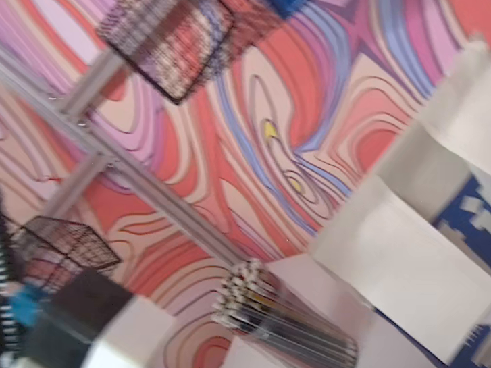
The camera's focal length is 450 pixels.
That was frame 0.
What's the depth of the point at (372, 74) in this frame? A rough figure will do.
56 centimetres.

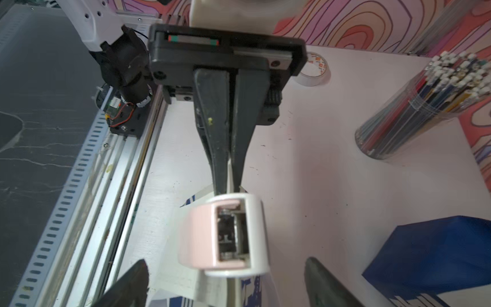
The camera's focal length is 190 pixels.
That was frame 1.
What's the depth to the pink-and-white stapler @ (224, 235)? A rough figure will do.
8 centimetres.

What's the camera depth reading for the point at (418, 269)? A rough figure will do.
26 centimetres.

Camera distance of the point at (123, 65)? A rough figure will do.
34 centimetres.

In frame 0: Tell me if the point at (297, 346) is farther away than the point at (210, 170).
No.

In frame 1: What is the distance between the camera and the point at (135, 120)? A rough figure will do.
41 centimetres.

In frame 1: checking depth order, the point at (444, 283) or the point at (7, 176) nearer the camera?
The point at (444, 283).

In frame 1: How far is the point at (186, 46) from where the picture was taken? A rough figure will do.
12 centimetres.

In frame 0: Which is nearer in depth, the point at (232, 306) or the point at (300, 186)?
The point at (232, 306).

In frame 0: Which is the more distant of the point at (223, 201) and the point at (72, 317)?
The point at (223, 201).

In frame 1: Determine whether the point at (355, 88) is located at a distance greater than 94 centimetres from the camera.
No.

